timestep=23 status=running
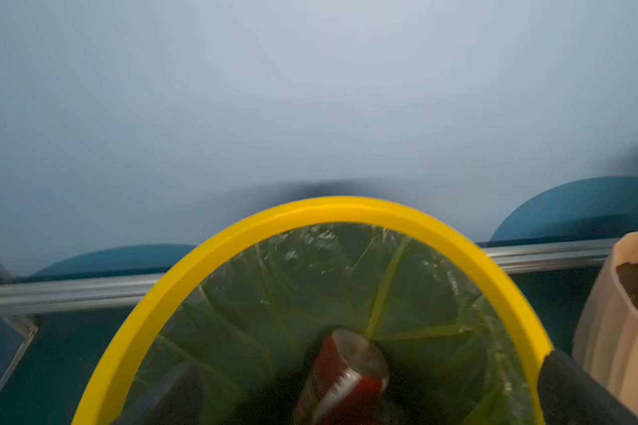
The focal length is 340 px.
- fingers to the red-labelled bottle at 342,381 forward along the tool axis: 0.119m
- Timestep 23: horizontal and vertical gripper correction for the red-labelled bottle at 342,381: left 0.016m, down 0.173m
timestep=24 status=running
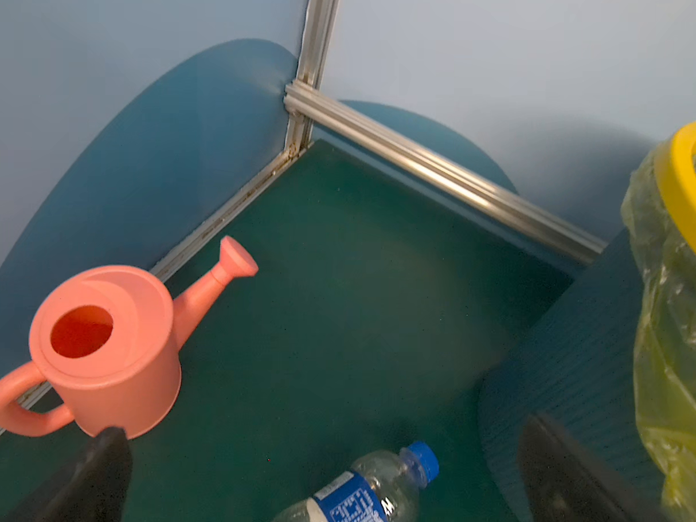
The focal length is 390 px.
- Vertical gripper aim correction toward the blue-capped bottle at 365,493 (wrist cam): down
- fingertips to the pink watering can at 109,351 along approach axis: 0.141m
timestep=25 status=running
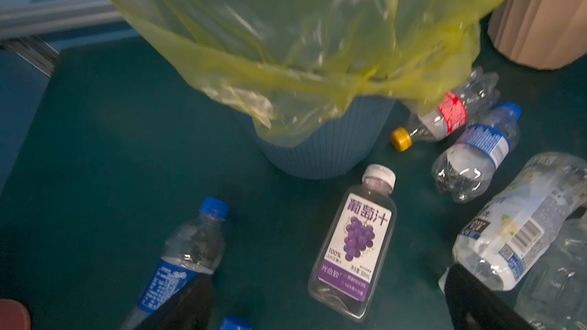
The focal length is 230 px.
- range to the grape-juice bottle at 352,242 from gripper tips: 0.169m
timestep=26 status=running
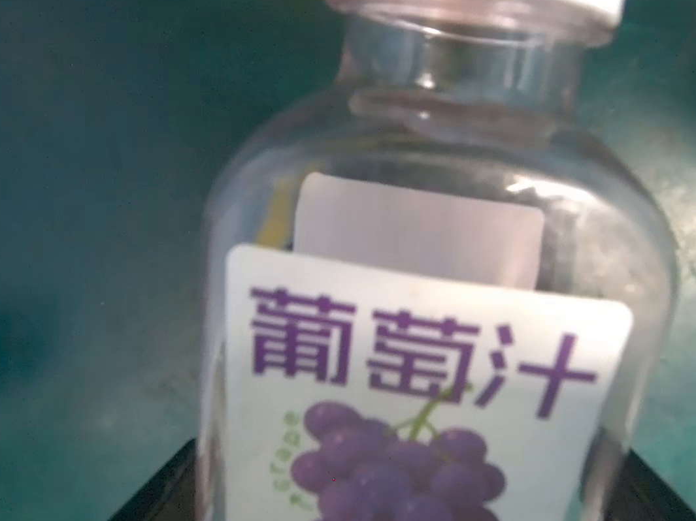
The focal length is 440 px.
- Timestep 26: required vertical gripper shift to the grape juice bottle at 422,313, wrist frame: up 0.051m
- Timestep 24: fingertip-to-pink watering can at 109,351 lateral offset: left 0.141m
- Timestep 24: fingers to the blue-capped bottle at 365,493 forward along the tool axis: 0.120m
